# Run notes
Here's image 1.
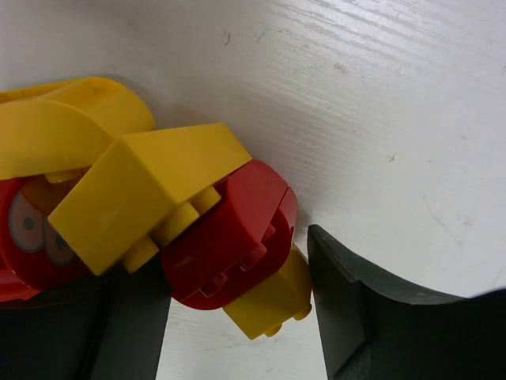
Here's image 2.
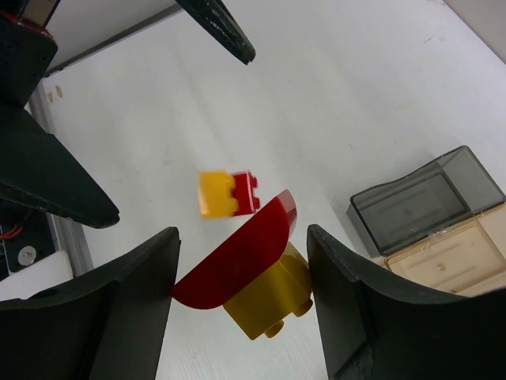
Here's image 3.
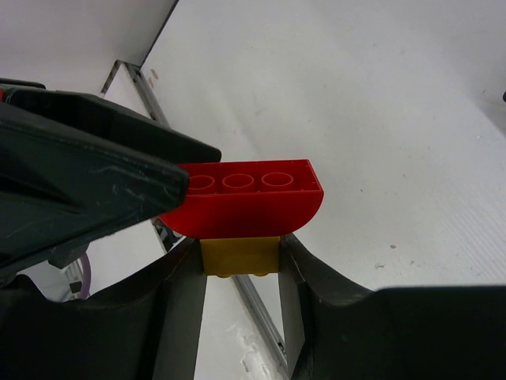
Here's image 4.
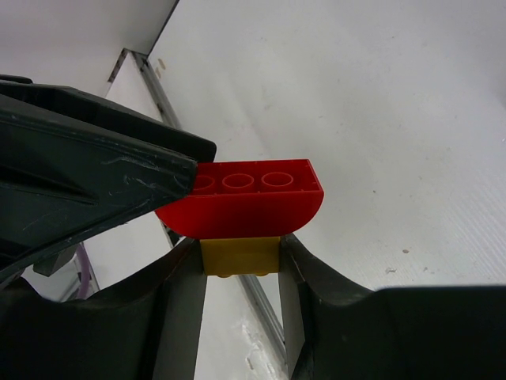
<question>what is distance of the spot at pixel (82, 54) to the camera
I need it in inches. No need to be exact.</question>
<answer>roughly 25 inches</answer>
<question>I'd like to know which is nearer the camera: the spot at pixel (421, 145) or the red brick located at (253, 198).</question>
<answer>the red brick located at (253, 198)</answer>
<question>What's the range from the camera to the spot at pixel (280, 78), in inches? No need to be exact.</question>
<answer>roughly 16 inches</answer>
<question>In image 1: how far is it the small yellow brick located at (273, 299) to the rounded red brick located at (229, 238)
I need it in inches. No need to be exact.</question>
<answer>roughly 2 inches</answer>
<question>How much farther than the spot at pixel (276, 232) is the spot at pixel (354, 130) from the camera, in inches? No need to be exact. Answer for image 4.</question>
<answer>roughly 9 inches</answer>
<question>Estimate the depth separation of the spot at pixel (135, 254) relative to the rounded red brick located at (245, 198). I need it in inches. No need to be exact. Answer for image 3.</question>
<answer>roughly 22 inches</answer>
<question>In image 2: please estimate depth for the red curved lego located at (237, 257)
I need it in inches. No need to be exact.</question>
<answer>roughly 5 inches</answer>
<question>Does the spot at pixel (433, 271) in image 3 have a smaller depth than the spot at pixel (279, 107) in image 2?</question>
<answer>yes</answer>
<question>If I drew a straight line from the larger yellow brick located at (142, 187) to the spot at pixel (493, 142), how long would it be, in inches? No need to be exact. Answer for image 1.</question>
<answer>roughly 6 inches</answer>
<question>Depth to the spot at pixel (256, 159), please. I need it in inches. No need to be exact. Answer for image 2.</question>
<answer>roughly 19 inches</answer>
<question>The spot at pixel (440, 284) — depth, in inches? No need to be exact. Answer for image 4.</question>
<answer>roughly 12 inches</answer>
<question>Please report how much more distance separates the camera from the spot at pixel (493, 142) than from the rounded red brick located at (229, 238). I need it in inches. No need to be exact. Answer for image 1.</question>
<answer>roughly 2 inches</answer>
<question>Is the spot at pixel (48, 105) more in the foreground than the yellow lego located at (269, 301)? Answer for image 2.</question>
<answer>no</answer>
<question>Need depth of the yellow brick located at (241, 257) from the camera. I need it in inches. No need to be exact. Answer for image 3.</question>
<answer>roughly 5 inches</answer>
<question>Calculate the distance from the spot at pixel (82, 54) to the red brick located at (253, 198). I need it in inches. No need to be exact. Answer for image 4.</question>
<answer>roughly 27 inches</answer>
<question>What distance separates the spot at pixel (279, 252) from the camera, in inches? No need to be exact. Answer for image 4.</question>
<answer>roughly 5 inches</answer>
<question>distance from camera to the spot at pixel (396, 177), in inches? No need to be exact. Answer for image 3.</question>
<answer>roughly 13 inches</answer>
